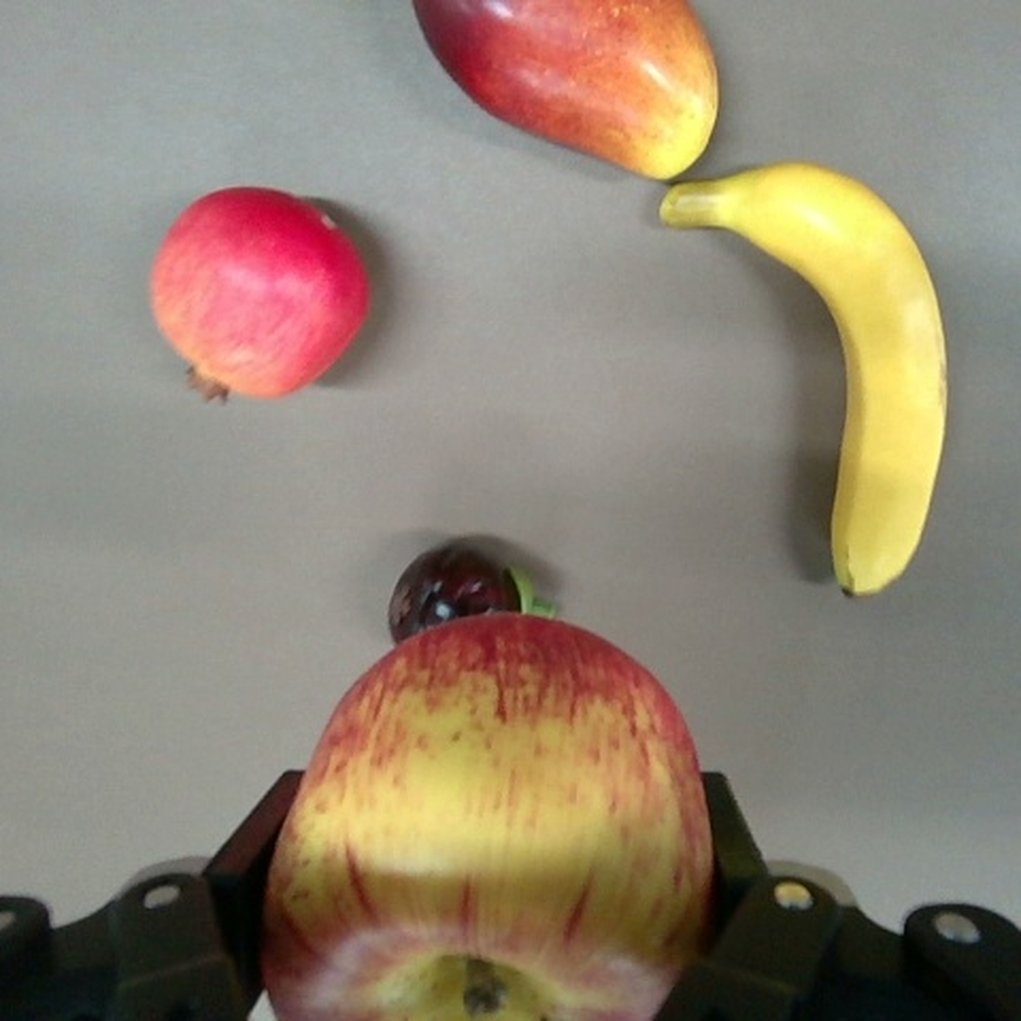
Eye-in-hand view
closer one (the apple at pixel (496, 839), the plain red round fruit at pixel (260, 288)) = the apple
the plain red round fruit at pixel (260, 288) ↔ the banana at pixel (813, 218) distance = 8.0 inches
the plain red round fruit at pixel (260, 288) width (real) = 3.0 inches
